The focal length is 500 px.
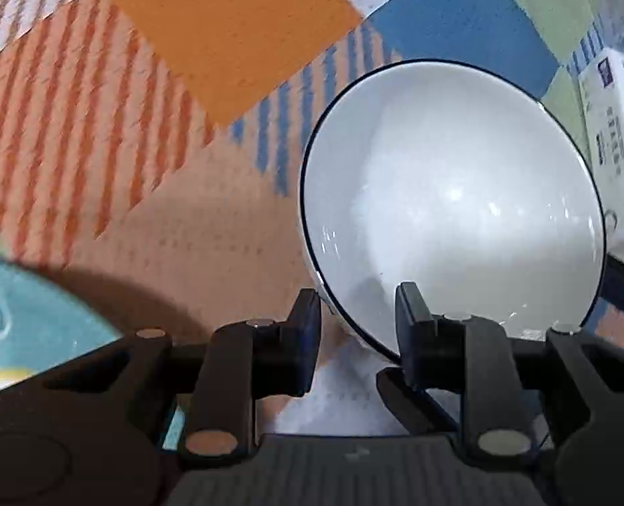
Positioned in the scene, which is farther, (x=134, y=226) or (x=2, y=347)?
(x=134, y=226)

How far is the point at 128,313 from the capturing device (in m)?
0.22

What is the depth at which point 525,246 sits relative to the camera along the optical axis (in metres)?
0.18

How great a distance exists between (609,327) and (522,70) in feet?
0.62

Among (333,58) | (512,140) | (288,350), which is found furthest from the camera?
(333,58)

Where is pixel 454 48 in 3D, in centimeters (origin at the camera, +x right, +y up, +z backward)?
(9.4, 13.5, -30.2)

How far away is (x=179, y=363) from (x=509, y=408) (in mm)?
60

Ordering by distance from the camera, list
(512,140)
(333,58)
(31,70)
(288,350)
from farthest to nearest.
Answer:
(333,58) → (31,70) → (512,140) → (288,350)

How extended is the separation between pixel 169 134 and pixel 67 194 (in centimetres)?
6.0

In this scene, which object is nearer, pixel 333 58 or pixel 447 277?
pixel 447 277

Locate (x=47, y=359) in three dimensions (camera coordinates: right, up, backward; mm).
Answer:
(-107, -47, -181)

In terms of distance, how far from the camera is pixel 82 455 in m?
0.06

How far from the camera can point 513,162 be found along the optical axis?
7.04 inches

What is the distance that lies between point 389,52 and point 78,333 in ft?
0.77

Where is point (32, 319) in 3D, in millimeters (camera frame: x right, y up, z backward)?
(-110, -30, -174)

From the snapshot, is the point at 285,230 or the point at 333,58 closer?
the point at 285,230

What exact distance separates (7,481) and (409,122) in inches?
6.49

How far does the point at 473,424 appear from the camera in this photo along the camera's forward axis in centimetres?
6.5

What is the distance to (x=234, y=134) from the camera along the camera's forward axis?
250 millimetres

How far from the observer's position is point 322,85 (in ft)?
0.88

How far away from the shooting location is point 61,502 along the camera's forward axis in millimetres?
51

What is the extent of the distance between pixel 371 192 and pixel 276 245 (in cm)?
8.0

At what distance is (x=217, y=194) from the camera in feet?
0.79
